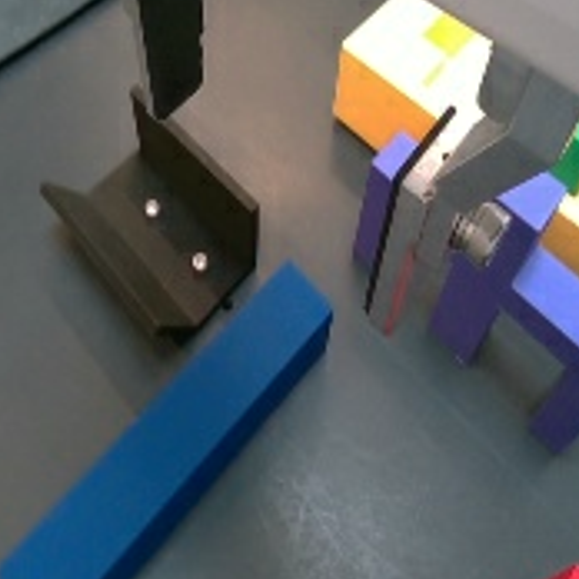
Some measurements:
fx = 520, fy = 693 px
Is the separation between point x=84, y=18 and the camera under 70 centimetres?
Yes
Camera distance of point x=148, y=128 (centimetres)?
35.9 centimetres
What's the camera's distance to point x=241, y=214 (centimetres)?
32.6 centimetres
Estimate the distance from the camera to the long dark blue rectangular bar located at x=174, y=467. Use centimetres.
25.8 centimetres
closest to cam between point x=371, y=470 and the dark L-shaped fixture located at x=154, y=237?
Point x=371, y=470
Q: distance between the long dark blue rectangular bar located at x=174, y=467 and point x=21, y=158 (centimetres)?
24.5 centimetres
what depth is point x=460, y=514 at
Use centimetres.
29.7 centimetres
